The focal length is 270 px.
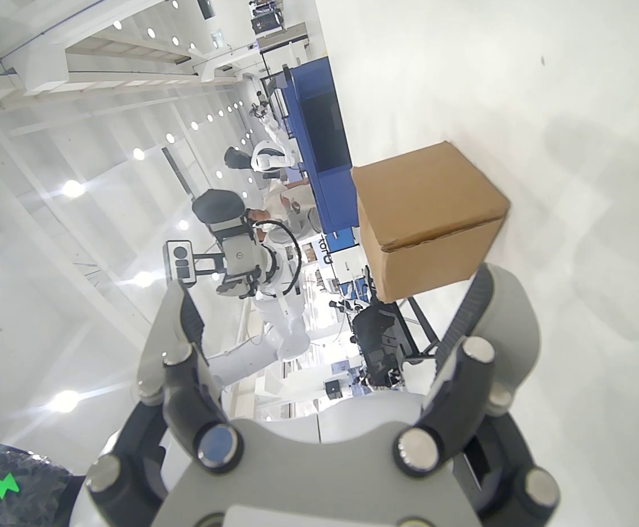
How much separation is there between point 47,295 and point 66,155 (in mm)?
2178

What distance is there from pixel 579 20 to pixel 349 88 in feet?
1.450

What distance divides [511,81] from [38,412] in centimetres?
490.4

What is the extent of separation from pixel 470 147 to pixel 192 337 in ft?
0.672

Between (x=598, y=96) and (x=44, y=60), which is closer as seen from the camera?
(x=598, y=96)

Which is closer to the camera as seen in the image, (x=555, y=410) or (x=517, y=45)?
(x=517, y=45)

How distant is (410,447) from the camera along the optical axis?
5.4cm

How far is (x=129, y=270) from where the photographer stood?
14.236 feet

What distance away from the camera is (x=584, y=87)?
99 millimetres

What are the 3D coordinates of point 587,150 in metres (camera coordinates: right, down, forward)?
(0.109, -0.046, 0.106)

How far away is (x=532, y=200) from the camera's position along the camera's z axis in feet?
0.476

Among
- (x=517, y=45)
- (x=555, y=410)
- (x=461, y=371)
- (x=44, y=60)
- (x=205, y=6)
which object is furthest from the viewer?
(x=205, y=6)

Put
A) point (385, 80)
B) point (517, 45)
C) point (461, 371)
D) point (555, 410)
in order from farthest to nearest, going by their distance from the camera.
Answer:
point (385, 80) → point (555, 410) → point (517, 45) → point (461, 371)

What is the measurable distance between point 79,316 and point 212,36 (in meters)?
6.653

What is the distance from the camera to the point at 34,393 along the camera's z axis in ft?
9.760

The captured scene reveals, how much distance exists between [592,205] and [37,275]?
4.924 m

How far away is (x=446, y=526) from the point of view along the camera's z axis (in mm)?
46

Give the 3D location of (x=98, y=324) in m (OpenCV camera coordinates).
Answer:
(-3.184, 0.888, 3.752)

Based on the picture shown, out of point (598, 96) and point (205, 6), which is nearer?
point (598, 96)

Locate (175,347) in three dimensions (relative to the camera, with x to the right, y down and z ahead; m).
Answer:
(-0.046, 0.027, 0.086)

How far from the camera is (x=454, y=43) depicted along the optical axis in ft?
0.553

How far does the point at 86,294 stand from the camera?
11.852 feet

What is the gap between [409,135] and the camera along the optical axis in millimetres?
282
